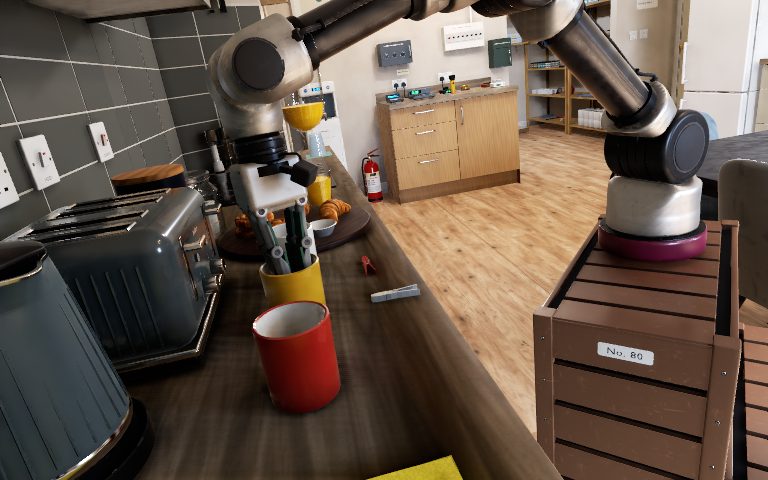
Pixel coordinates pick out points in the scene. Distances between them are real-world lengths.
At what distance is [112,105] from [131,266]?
90.2cm

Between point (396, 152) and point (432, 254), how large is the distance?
1400 millimetres

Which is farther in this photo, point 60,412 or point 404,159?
point 404,159

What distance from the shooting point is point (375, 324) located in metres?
0.65

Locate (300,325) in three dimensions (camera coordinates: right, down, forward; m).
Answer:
(-0.094, 0.096, 0.543)

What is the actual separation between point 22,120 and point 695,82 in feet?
15.93

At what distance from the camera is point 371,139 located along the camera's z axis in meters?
4.87

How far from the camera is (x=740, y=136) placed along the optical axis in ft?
7.09

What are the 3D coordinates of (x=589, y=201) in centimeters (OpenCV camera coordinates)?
(166.7, -31.2, 391.6)

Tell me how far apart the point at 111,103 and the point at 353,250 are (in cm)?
80.6

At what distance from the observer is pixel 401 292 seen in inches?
28.07

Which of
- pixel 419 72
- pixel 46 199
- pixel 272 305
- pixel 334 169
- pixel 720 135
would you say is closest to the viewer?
pixel 272 305

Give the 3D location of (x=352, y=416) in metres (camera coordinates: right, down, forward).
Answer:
(-0.032, 0.177, 0.484)

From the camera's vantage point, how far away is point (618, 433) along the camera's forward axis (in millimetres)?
734

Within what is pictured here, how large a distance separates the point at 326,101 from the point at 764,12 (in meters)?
3.50

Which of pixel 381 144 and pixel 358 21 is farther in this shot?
pixel 381 144

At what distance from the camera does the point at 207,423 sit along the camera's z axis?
1.653ft

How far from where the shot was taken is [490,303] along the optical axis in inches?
100.42

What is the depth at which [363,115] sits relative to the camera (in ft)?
15.68

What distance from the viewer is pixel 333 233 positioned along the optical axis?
997 mm

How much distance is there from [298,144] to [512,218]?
2221 millimetres

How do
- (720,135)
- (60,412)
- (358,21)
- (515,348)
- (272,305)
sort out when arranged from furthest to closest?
(720,135) > (515,348) > (272,305) > (358,21) > (60,412)

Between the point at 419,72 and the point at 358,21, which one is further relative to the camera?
the point at 419,72
